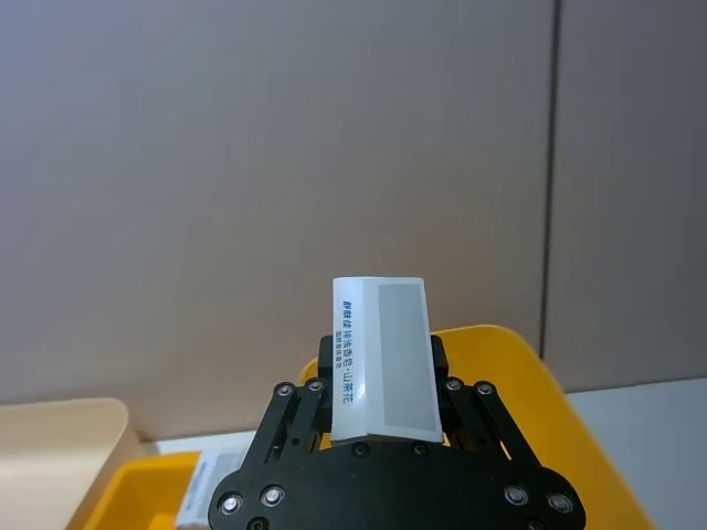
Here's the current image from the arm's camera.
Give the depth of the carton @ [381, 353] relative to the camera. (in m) 0.15
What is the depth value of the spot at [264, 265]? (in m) 0.39
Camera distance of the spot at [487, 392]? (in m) 0.15
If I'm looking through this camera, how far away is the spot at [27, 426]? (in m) 0.48
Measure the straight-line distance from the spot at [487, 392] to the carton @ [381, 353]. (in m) 0.04
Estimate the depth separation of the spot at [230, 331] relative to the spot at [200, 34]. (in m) 0.13
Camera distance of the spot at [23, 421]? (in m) 0.48
